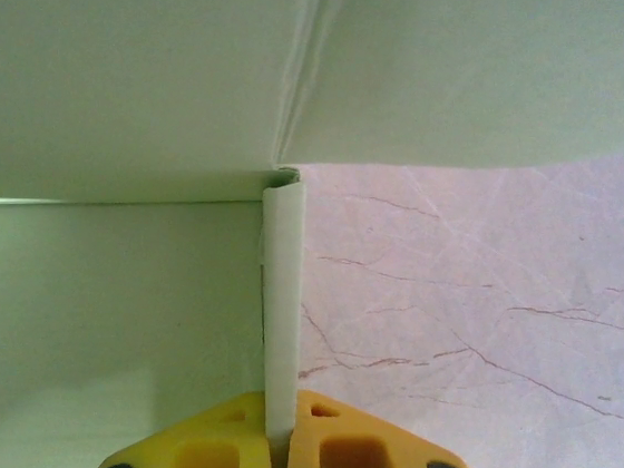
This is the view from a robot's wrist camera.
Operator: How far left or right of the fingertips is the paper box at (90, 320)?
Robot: About 47 millimetres to the left, I think.
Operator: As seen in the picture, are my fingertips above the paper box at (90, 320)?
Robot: No.
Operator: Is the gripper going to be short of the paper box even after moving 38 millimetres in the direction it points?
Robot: no
